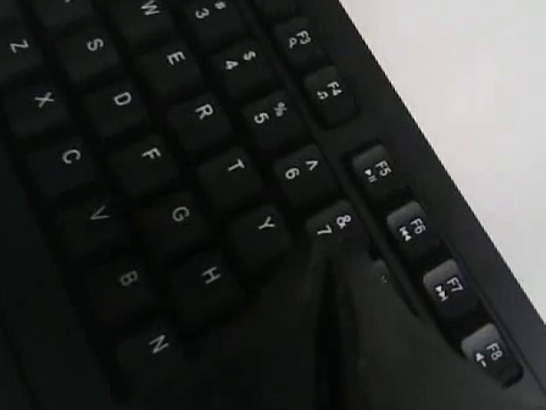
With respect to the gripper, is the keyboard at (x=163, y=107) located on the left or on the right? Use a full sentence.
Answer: The keyboard at (x=163, y=107) is positioned to the gripper's left.
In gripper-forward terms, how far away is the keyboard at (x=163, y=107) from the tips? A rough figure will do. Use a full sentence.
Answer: The gripper's remaining advance to be level with the keyboard at (x=163, y=107) is 6 cm.
